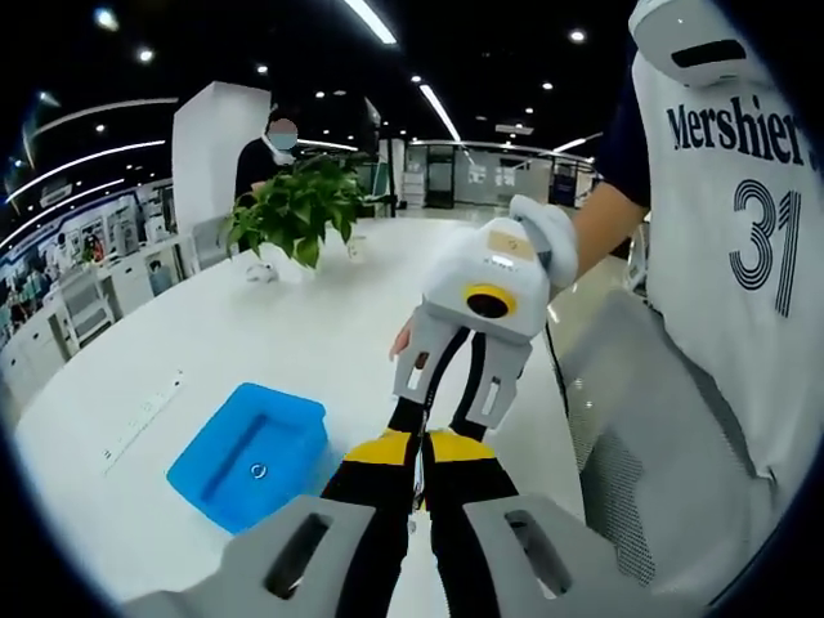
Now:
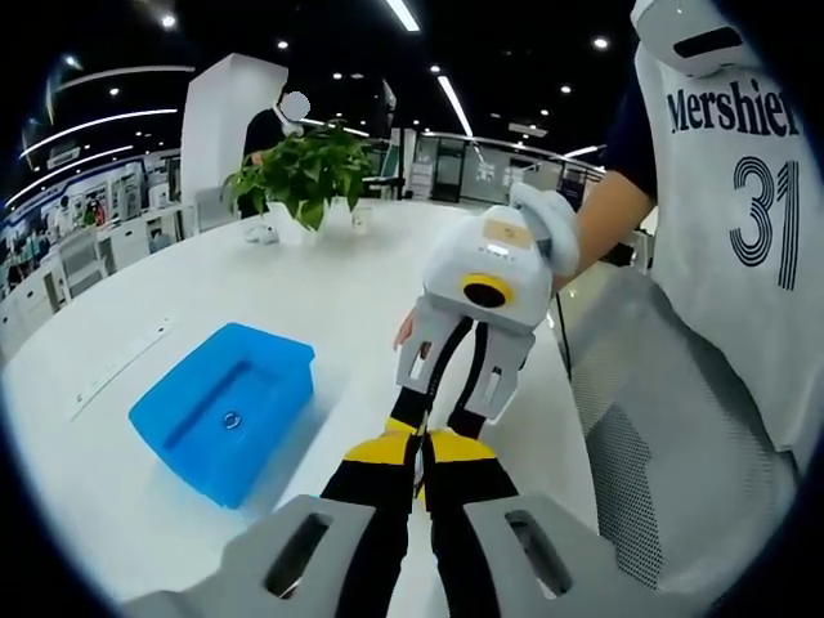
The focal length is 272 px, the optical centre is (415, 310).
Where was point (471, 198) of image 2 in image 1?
[466, 202]
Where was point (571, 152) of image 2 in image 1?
[559, 147]
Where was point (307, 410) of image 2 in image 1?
[324, 456]
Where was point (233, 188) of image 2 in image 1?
[228, 234]
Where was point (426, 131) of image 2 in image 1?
[414, 140]
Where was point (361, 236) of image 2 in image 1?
[357, 265]
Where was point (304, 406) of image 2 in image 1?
[321, 453]
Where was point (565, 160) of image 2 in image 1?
[555, 155]
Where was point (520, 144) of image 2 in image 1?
[509, 144]
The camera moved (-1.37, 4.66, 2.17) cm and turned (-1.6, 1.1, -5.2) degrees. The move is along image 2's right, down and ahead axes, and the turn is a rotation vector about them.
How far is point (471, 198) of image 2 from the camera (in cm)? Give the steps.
Match in image 1: (466, 202)
Lens distortion: too large to triangulate
Estimated depth ≈ 582.9 cm
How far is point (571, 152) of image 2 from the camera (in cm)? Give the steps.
Match in image 1: (559, 147)
Lens distortion: too large to triangulate
Estimated depth ≈ 468.4 cm
